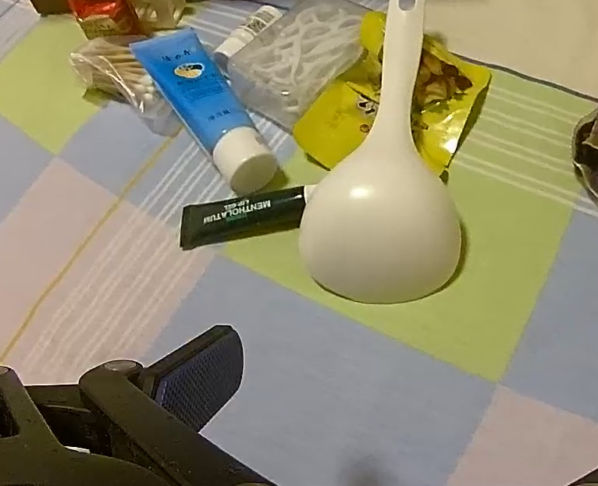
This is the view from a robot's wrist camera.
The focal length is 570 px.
Q: I want to know how far the spot at pixel (15,67) is from the camera. In inches, please.
A: 16.5 inches
Q: How far are the spot at pixel (503,270) and the spot at pixel (145,88) from each other in inches?
A: 9.2 inches
Q: The spot at pixel (281,407) — depth in inches?
A: 9.7 inches
Q: What is the depth value of the spot at pixel (503,270) in inches?
A: 10.0 inches
Q: Tell me how far into the scene the spot at pixel (105,414) sits, measured from the camera. In inches, please.
A: 3.2 inches
Q: Camera distance of the spot at pixel (145,88) in inches?
A: 13.5 inches
